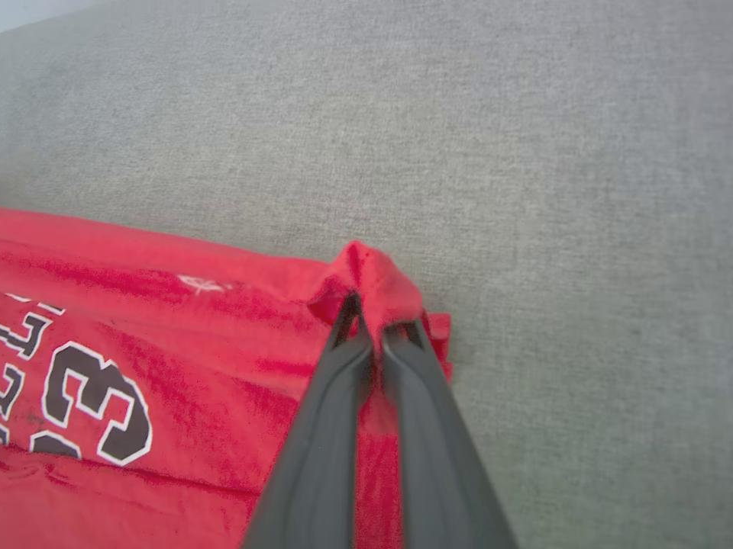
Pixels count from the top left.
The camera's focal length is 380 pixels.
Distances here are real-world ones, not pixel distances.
How far are the spot at pixel (x=398, y=232) and the spot at pixel (x=151, y=108) from each other?
Answer: About 20.4cm.
Estimate the distance from the camera to the spot at pixel (x=151, y=108).
Answer: Estimated at 25.3cm.
Of the spot at pixel (x=398, y=232) and the spot at pixel (x=56, y=77), is the latter farther from the camera? (Y/N)
Answer: Y
What's the range from the camera to the spot at pixel (x=98, y=130)?
Answer: About 26.1cm from the camera.
Is distance camera to the spot at pixel (x=604, y=390) smaller than 7.4cm? (Y/N)
Answer: N
How far are the spot at pixel (x=88, y=505) and the spot at pixel (x=218, y=68) from each other?
Answer: It's about 26.4cm.
Please report the distance between the lens and the spot at pixel (x=88, y=505).
Answer: Close to 17.5cm.
